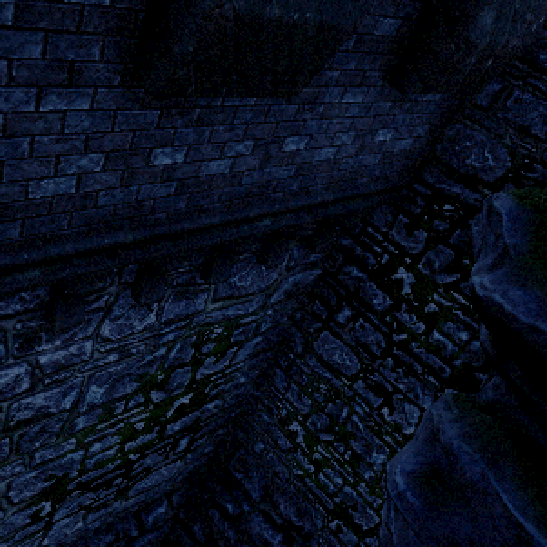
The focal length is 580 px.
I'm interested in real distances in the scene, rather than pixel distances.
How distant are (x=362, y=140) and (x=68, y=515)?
7092 mm

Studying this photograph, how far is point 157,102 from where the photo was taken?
3.98 meters

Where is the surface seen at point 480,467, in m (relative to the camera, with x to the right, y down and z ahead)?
(1.43, 1.40, 4.18)

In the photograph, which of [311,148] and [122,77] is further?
[311,148]

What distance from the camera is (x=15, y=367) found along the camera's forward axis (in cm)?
544

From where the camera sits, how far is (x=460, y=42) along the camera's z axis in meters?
5.44

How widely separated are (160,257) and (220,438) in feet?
23.4

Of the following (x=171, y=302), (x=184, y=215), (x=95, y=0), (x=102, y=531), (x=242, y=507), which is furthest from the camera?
(x=242, y=507)

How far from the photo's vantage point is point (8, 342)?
5136mm

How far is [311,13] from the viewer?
12.2 feet

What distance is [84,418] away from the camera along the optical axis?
7.05 metres

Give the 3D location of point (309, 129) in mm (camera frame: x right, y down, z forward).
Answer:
(285, -1257, 5521)

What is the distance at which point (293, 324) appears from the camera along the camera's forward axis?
9836 mm

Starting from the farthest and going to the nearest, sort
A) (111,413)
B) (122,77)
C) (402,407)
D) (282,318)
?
(282,318) > (402,407) > (111,413) > (122,77)

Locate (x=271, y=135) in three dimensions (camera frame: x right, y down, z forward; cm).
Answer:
(-5, -114, 515)

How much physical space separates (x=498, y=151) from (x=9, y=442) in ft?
21.6

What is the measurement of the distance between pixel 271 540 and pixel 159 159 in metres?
8.96

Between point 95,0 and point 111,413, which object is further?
point 111,413

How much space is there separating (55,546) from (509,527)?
810cm

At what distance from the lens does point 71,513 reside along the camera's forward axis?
8.72 metres

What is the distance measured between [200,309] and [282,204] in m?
2.07

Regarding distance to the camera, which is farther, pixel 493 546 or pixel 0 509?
pixel 0 509

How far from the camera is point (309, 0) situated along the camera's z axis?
3.64 meters
